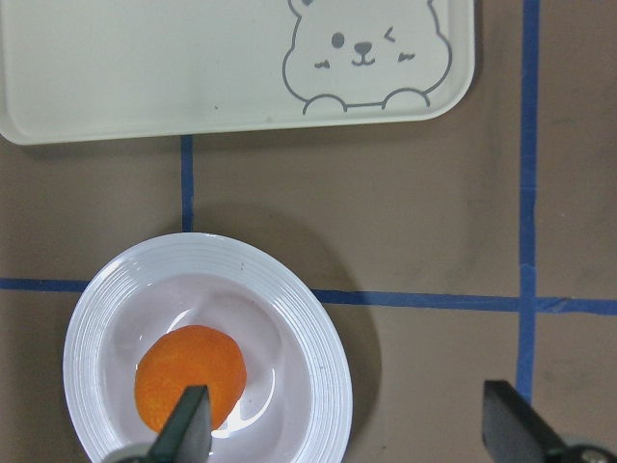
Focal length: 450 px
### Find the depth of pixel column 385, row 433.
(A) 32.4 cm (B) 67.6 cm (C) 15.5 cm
A

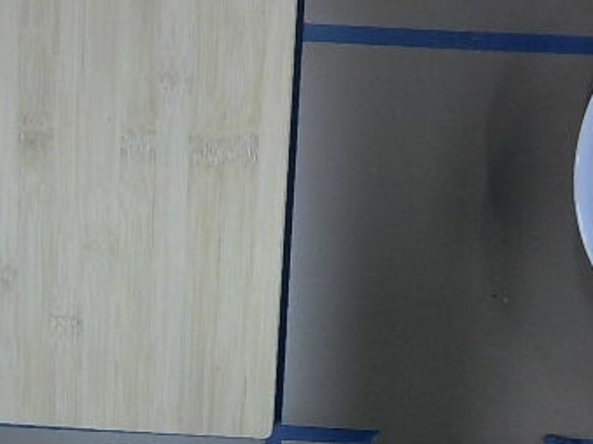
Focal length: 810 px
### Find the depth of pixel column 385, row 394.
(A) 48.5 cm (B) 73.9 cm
A

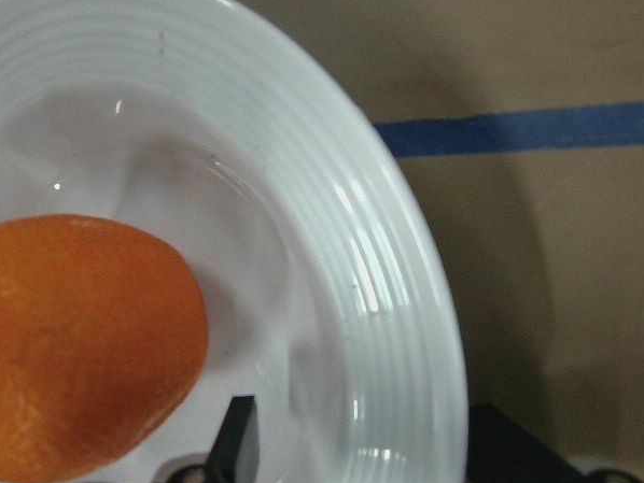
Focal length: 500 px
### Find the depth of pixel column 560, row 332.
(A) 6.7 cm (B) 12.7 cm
B

